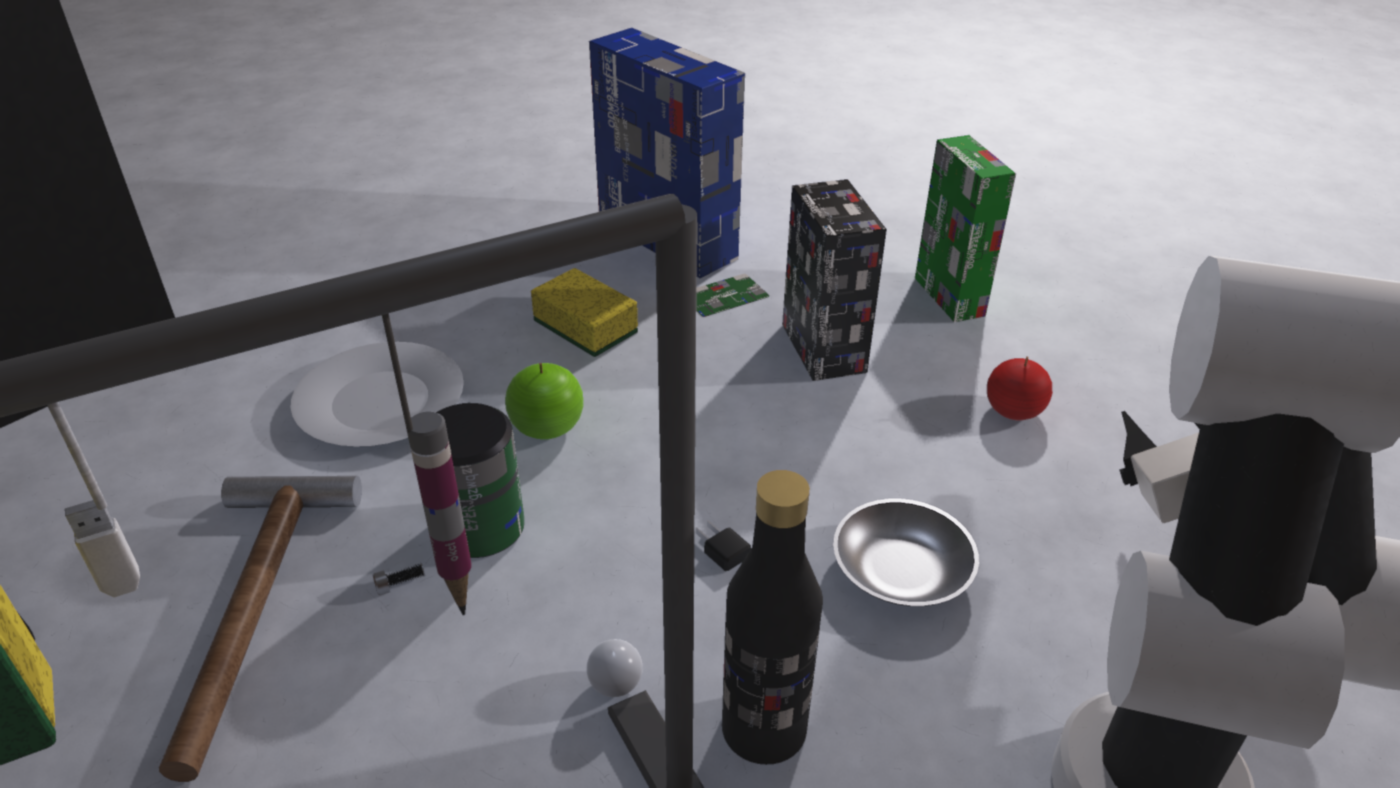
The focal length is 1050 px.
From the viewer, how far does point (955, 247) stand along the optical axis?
109.9cm

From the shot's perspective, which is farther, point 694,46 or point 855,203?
point 694,46

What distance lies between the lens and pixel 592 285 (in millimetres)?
1111

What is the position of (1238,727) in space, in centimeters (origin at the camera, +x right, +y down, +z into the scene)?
(29.6, 18.3, 57.9)

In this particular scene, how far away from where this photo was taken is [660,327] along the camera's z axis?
45.5cm

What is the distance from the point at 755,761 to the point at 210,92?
4.489ft

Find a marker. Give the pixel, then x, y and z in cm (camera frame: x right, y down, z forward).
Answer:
(441, 502), at (-10.9, 4.6, 44.3)

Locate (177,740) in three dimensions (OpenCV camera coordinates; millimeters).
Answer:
(-347, 230, 700)

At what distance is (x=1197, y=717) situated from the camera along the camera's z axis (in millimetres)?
583

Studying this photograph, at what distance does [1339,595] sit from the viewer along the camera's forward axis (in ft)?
2.011

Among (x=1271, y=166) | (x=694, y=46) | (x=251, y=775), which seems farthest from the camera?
(x=694, y=46)

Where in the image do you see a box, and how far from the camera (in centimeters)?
(832,278), 97.7 centimeters

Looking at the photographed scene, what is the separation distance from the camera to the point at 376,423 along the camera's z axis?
0.988 metres

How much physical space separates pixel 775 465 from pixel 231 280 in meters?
0.667

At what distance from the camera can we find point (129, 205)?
0.773 meters

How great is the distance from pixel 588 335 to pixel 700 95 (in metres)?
0.267

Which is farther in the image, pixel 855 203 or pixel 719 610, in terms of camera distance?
pixel 855 203

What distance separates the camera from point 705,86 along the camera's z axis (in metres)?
1.060

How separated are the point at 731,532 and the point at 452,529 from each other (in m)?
0.435
